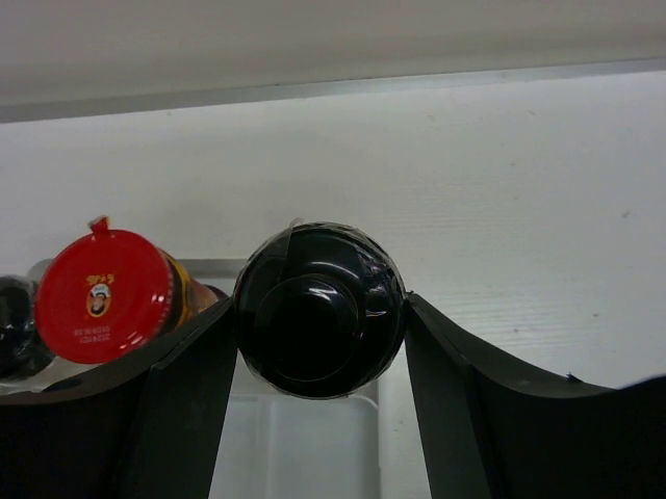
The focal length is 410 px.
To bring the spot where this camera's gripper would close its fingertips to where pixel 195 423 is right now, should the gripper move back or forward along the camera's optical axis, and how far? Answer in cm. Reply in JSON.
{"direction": "back", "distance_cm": 4.8}

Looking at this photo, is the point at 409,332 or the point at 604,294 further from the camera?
the point at 604,294

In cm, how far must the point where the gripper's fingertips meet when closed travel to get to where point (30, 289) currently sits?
18.0

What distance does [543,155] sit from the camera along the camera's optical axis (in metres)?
0.352

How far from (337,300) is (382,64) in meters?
0.312

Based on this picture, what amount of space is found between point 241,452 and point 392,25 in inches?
13.67

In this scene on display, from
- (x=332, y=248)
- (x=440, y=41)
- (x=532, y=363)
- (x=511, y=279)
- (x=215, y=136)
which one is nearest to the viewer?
(x=332, y=248)

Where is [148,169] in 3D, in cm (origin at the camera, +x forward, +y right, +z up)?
(37.4, -17.2, 7.7)

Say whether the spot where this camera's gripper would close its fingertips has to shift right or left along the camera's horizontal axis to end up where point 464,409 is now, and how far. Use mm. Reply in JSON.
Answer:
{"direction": "right", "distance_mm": 31}

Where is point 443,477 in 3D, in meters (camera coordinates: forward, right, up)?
(0.097, 0.026, -0.054)

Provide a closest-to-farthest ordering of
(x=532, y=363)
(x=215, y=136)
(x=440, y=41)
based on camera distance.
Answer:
(x=532, y=363), (x=440, y=41), (x=215, y=136)

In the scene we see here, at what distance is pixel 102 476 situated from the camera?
6.5cm

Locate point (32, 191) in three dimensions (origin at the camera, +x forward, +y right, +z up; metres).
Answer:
(0.376, -0.281, 0.057)

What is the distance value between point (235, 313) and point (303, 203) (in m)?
0.225

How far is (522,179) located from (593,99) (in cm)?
10.9

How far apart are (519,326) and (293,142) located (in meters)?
0.245

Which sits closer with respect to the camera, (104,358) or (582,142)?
(104,358)

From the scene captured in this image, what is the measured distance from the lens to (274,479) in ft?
0.921

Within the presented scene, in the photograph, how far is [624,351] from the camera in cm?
29.5

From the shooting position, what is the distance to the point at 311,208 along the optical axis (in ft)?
1.147

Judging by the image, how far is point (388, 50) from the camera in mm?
356

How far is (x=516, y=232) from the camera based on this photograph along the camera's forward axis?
1.085ft

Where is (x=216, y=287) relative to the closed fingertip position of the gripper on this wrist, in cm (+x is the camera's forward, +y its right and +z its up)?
(17.5, -8.8, -0.8)

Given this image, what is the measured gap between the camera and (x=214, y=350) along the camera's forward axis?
0.118 m

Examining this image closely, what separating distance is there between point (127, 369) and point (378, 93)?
1.172ft

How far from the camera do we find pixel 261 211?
35.2 cm

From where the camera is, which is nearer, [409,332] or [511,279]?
[409,332]
